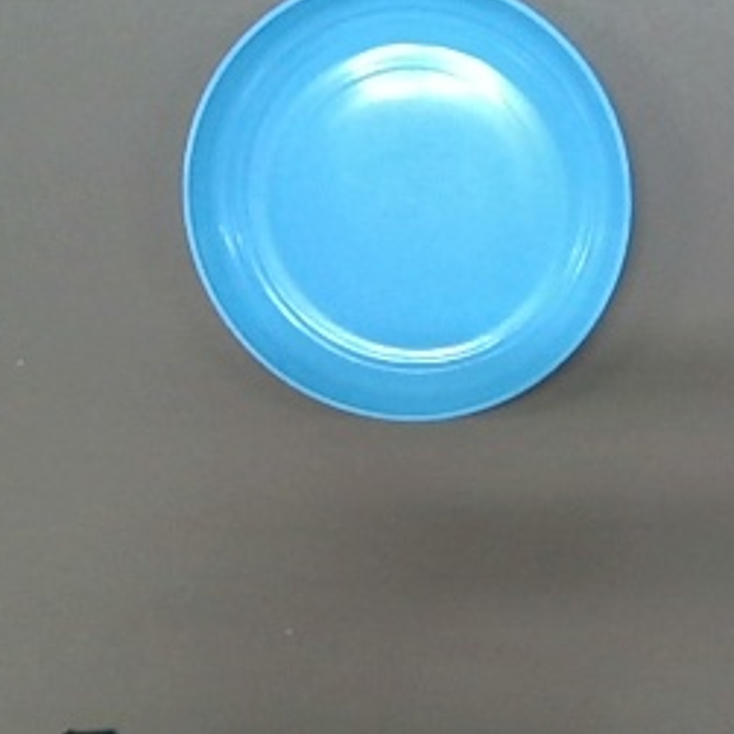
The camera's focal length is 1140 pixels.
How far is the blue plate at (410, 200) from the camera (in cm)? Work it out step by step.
Physical span ≈ 19.7 cm
Opposite edges: (185, 194), (630, 194)
Apparent span = 630 − 185 = 445 px
Depth = focal length × physical span ÷ apparent span = 1140 × 19.7 ÷ 445 = 50.5 cm
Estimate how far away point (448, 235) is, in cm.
51.6
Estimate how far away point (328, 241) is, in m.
0.518
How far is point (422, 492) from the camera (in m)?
0.549
